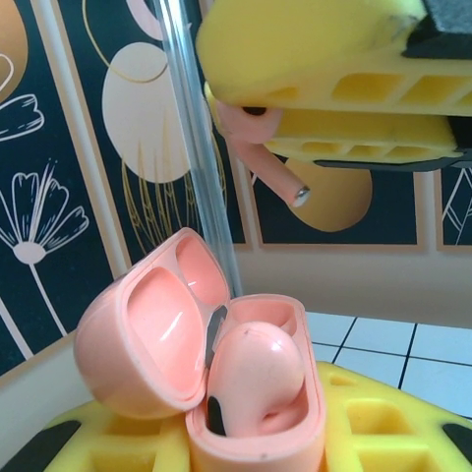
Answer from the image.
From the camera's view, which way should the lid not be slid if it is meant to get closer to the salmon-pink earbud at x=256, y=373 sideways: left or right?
Left

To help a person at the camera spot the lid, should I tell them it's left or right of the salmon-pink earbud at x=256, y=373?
Left

